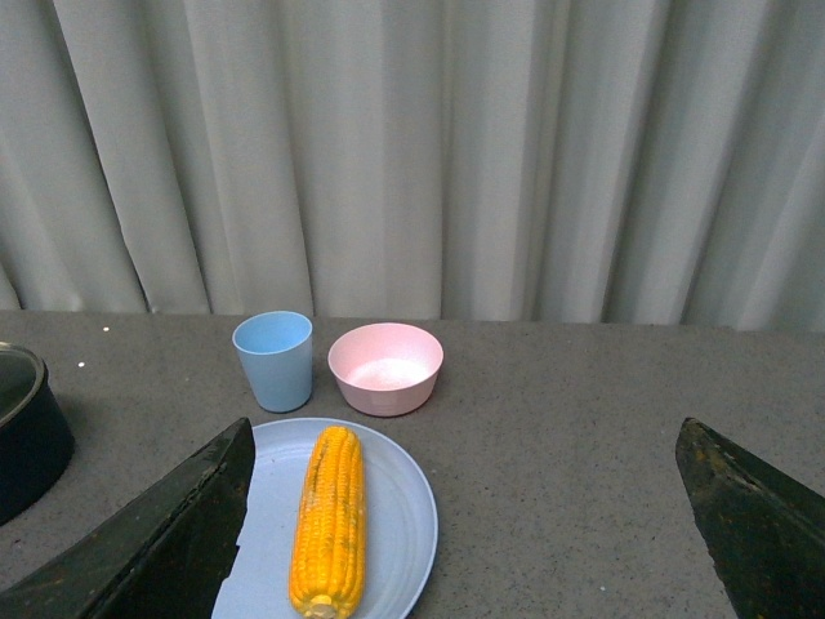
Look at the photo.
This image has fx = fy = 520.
[request] Quick one: depth of the corn at x=328, y=568? Use inches.
[reply] 12.9 in
[request] Need to align with the corn at x=328, y=568: what's my horizontal and vertical correction? Use inches.
[reply] 2.5 in left, 9.2 in down
